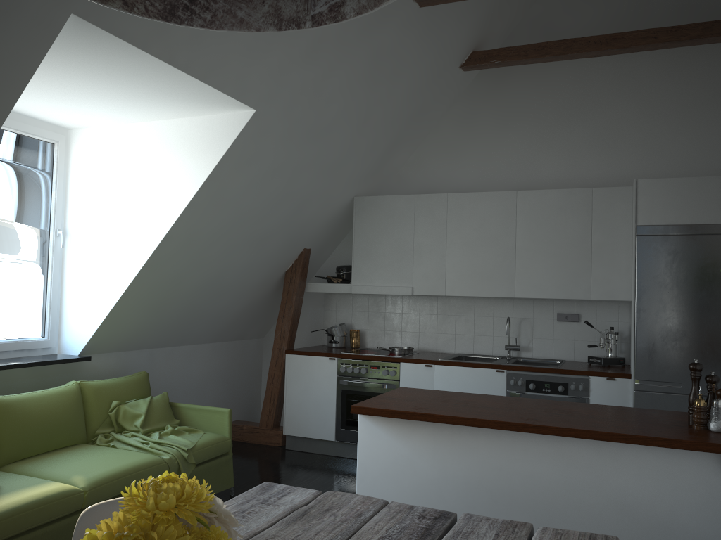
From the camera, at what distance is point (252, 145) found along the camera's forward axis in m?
4.17

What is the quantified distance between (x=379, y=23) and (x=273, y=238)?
6.44 feet

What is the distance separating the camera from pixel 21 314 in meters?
23.9

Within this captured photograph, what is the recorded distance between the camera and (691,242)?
446 centimetres

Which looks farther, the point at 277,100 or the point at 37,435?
the point at 277,100

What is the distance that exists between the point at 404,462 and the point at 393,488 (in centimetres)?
14

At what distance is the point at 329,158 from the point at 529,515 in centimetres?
322

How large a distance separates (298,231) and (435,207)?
4.04 feet

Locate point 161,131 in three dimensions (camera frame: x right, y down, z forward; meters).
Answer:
(-1.35, -0.94, 4.23)

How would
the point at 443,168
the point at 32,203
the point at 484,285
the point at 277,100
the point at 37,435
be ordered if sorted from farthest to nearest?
1. the point at 32,203
2. the point at 443,168
3. the point at 484,285
4. the point at 277,100
5. the point at 37,435

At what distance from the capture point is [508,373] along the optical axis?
4.94 meters

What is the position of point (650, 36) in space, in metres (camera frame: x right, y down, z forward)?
(2.30, -1.85, 4.95)

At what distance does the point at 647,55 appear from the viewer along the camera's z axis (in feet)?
17.6

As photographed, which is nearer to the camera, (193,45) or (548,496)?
(548,496)

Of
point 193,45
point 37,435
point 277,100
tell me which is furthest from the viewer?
point 277,100

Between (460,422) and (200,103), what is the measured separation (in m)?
2.46

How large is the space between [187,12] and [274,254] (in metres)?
4.32

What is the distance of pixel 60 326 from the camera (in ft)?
14.8

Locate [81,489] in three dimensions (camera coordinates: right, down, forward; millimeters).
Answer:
(-1423, 1118, 3183)

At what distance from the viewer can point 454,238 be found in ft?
17.9

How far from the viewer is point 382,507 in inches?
76.3

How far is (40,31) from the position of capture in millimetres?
2581
